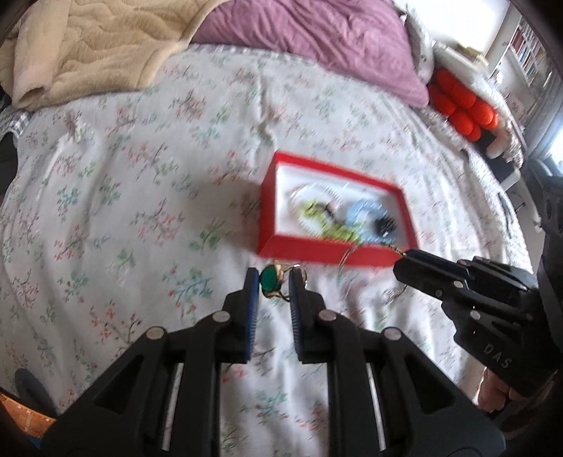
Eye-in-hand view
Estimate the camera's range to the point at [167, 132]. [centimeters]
I'd say 25.4 centimeters.
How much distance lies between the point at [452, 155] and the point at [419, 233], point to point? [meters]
My estimate is 0.363 meters.
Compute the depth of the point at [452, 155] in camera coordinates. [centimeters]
43.1 centimeters.
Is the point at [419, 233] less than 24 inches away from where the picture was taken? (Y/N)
Y
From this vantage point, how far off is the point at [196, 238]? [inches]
That's 7.8 inches.
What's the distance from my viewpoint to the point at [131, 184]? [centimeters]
The point at [131, 184] sits about 20.8 centimeters away.
